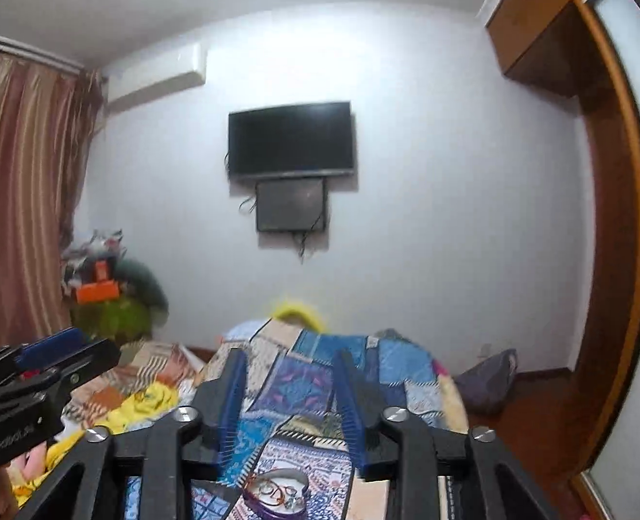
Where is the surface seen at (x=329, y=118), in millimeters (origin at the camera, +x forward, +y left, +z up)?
(1554, -71, 797)

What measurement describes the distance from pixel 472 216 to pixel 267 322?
1296 millimetres

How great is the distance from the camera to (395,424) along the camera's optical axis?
74 mm

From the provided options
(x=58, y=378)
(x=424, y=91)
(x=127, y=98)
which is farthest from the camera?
(x=127, y=98)

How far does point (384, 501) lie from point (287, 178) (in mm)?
1557

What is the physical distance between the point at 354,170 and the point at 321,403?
128.5 cm

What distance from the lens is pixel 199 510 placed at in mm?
293

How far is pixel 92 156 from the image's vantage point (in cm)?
182.6

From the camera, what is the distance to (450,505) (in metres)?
0.32

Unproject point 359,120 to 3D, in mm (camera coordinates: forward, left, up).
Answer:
(1606, -247, 815)

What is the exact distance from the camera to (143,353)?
117.0cm

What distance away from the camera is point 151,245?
1.83 metres

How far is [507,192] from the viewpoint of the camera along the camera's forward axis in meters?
1.54

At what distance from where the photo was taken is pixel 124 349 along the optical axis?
119.3 cm

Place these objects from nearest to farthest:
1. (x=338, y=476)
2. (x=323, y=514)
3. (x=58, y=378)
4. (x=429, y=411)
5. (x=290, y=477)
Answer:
(x=58, y=378) → (x=323, y=514) → (x=290, y=477) → (x=338, y=476) → (x=429, y=411)

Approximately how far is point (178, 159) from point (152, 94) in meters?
0.63

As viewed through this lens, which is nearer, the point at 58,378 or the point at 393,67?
the point at 58,378

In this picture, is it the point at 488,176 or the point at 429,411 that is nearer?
the point at 429,411

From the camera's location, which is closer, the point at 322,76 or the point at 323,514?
the point at 323,514

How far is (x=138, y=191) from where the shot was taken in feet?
5.93

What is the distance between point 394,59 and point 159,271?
6.885 feet

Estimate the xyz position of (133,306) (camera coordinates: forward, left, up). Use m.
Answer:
(1.625, 1.185, -0.282)

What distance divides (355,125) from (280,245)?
83.8cm
